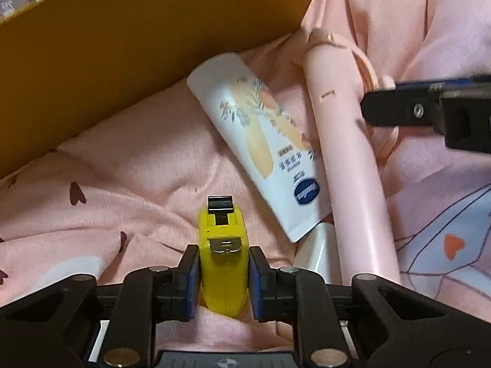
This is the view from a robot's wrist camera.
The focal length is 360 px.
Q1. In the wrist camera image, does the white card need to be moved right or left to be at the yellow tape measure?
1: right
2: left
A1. 2

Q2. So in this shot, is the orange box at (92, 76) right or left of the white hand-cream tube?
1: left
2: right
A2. 1

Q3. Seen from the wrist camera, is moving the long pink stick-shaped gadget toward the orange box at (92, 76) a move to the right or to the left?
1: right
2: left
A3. 2

